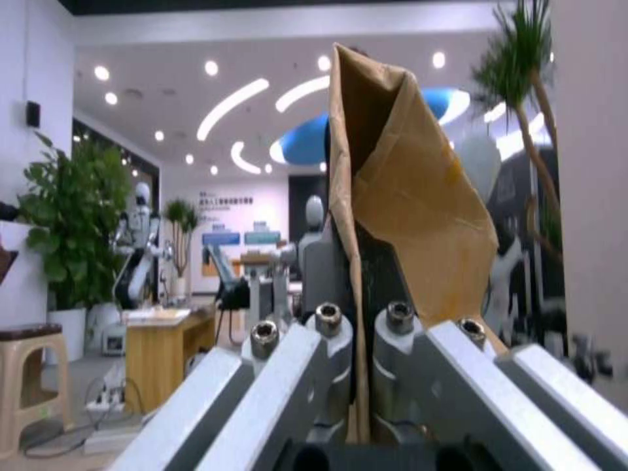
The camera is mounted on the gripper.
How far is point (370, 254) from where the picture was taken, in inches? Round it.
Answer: 5 inches
